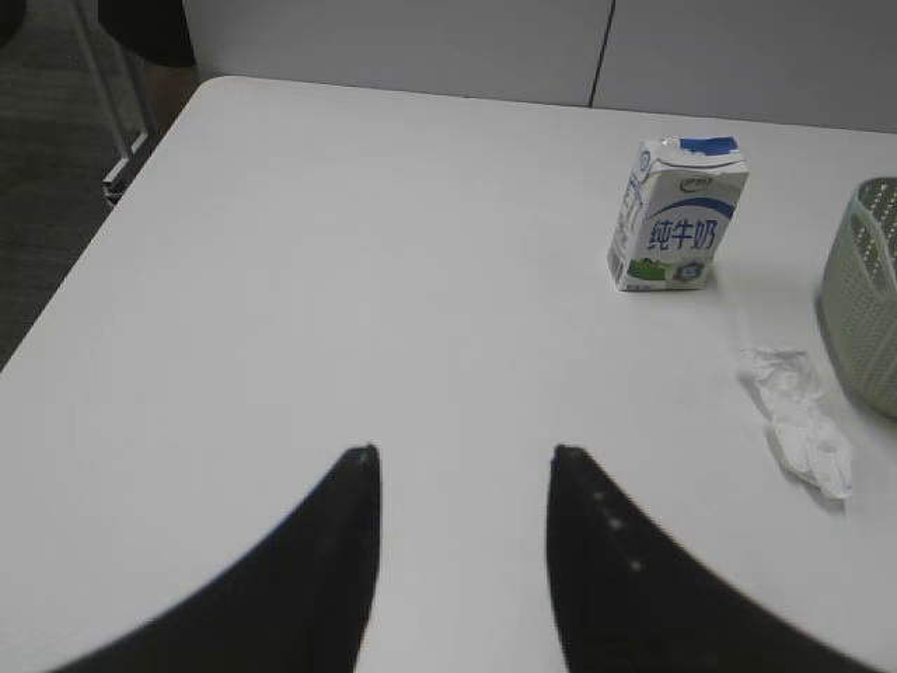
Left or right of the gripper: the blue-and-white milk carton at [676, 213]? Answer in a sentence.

Relative to the end effector, the blue-and-white milk carton at [676, 213] falls on the right.

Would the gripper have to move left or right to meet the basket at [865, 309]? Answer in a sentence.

With the gripper as reference, the basket at [865, 309] sits to the right.

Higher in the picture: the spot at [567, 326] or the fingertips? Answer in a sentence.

The spot at [567, 326] is higher in the picture.

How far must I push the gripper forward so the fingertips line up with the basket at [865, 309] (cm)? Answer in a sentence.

The forward distance from the fingertips along the gripper's axis to the basket at [865, 309] is 30.0 cm.

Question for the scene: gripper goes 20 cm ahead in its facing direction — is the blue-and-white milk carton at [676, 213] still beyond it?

Yep.

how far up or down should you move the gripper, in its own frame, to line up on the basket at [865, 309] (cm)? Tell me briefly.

Go 7.2 cm down.

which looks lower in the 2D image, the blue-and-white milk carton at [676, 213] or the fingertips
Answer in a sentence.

The fingertips are lower in the 2D image.

